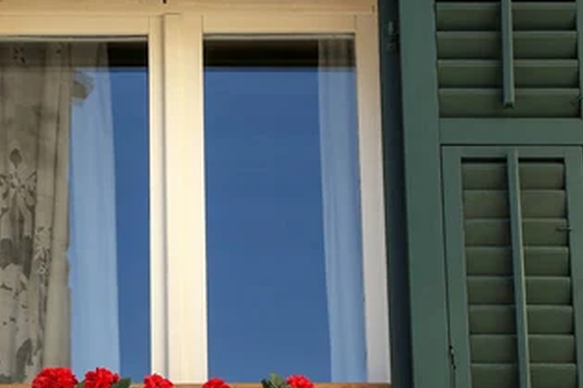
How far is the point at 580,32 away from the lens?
28.7 ft

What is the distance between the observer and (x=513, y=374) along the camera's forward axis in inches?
328

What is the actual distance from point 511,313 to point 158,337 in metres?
0.94

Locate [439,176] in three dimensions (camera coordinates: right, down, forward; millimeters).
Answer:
(360, -43, 8565)

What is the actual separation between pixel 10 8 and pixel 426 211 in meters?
1.34

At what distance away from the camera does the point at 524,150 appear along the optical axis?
8.60 m

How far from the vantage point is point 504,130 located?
863 centimetres

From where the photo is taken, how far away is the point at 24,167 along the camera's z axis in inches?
356

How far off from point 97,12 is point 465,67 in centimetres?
105

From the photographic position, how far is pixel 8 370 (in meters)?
8.76

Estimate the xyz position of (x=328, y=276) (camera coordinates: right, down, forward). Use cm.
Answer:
(9, 21, 898)

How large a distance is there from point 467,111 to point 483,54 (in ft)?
0.56

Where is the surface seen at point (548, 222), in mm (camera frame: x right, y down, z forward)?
(622, 70, 8519)

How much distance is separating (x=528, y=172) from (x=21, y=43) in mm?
1457

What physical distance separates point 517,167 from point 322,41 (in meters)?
0.88

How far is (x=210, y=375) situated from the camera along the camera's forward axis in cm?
880

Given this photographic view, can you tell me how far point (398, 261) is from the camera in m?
8.60

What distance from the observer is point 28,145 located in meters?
9.07
